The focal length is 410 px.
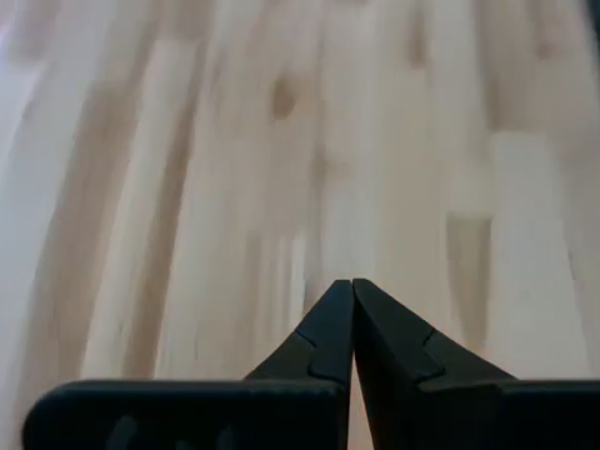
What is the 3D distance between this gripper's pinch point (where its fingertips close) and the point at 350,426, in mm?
154

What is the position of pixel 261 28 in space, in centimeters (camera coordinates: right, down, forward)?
(-3.1, -16.0, 33.0)

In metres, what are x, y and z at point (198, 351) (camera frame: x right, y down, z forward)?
(-0.061, 0.077, 0.247)

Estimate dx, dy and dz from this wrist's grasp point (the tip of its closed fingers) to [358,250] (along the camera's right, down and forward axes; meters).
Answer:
(0.023, -0.003, 0.155)

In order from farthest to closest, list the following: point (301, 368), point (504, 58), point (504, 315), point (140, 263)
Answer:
point (504, 58), point (140, 263), point (504, 315), point (301, 368)

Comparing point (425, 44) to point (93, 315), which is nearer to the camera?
point (93, 315)

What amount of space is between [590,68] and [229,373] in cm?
34.6

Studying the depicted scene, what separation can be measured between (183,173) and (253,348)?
0.130 meters

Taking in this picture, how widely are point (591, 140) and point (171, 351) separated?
0.322 meters

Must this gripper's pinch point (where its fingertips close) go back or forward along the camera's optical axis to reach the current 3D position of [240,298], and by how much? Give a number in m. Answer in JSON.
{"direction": "forward", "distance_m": 0.148}

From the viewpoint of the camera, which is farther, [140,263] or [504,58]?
[504,58]

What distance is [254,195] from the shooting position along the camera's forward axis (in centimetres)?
28.0

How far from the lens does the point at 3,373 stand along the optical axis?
0.816ft

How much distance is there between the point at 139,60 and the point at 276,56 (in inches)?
4.27

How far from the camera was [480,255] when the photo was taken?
0.258 meters

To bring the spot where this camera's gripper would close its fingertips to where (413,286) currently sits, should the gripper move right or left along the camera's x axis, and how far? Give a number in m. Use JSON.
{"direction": "right", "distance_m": 0.057}

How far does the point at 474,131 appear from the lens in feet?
0.948

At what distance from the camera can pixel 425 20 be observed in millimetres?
326

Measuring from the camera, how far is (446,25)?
12.72 inches

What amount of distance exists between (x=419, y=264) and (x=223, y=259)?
12.7 centimetres

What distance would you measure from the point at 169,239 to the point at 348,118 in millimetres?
153

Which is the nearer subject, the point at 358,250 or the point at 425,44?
the point at 358,250

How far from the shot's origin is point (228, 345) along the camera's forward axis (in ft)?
0.812

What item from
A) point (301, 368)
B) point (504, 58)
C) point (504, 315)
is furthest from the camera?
point (504, 58)

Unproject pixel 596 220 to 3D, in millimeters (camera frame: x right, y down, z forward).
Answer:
(200, -3, 262)

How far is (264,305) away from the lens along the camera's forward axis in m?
0.255

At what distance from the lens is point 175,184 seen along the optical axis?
28.6cm
